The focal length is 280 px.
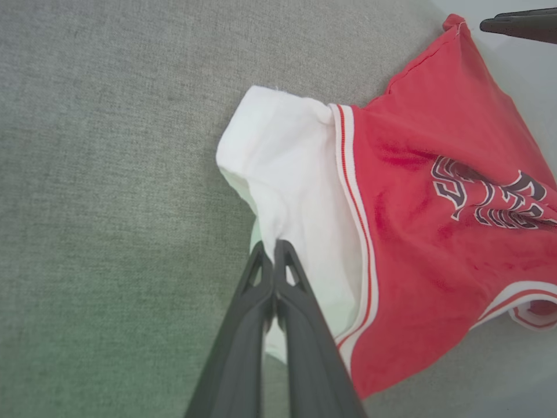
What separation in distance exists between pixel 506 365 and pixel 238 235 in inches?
11.08

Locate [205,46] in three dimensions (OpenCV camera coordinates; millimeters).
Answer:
(-40, -90, 159)

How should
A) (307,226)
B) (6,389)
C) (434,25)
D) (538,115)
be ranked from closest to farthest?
(6,389) < (307,226) < (434,25) < (538,115)

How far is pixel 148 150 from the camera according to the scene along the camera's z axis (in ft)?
0.432

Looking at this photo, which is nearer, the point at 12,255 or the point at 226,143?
the point at 12,255

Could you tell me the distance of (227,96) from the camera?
157mm

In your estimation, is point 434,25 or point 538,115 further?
point 538,115

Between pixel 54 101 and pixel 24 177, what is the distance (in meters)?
0.035

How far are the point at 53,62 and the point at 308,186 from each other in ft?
0.431

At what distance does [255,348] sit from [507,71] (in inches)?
22.55

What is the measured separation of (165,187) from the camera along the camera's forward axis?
13.1 cm

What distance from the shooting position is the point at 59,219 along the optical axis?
4.36 inches

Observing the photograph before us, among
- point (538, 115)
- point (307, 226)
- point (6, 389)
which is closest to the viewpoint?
point (6, 389)

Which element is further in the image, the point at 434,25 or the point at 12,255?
the point at 434,25

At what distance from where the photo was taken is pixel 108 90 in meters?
0.130

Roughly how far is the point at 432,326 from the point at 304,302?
5.55 inches

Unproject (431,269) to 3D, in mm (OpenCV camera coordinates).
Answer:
(97, 38, 175)

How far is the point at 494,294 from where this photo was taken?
193 millimetres

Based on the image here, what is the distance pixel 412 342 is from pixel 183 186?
0.519 feet

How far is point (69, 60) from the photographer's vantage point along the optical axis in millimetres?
126

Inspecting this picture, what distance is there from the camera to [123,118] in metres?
0.130

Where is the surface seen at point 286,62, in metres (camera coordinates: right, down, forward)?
(0.006, -0.093, 0.183)

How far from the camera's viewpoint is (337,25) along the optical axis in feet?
0.727
